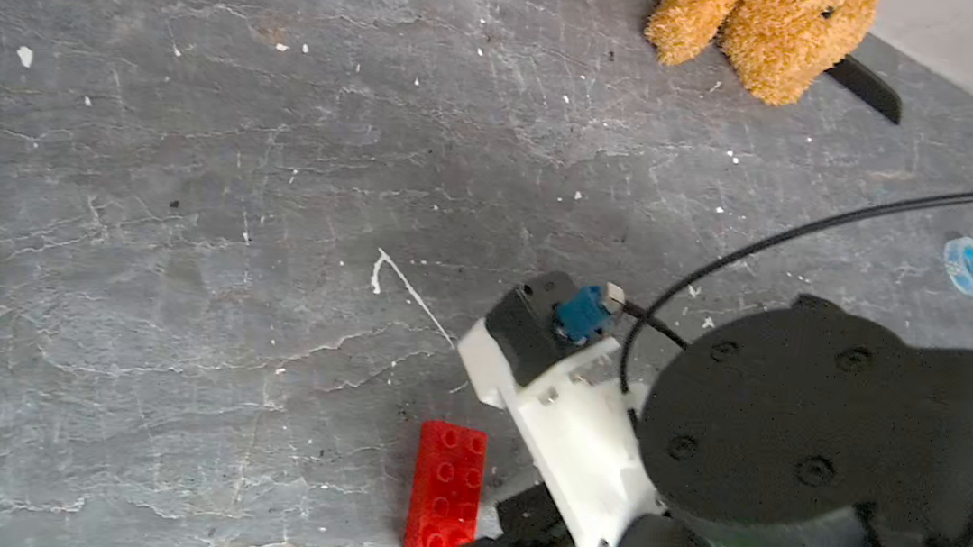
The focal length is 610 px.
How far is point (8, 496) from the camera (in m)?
0.25
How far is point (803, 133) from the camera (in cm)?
54.2
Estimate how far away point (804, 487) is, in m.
0.12
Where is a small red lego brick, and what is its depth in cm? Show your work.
Pixel: (453, 448)
Opposite edges: (413, 487), (480, 497)
Apparent size = sqrt((480 - 413)^2 + (497 - 487)^2) = 68 px
Real size ≈ 3.6 cm
Distance from the camera = focal length * real size / apparent size = 610 * 3.6 / 68 = 32.3 cm
